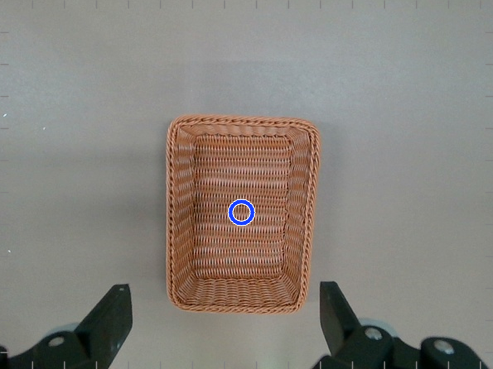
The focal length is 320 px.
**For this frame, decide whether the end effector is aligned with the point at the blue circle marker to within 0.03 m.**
nope

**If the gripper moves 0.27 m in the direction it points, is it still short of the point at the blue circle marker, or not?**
yep

